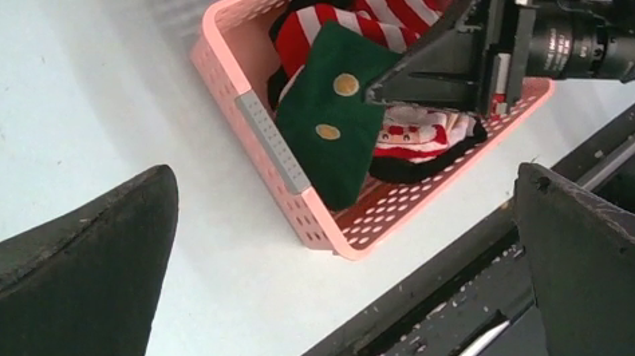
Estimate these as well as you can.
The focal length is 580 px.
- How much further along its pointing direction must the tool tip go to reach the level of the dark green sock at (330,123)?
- 195 millimeters.
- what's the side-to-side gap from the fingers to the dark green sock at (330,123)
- 14 millimeters to the left.
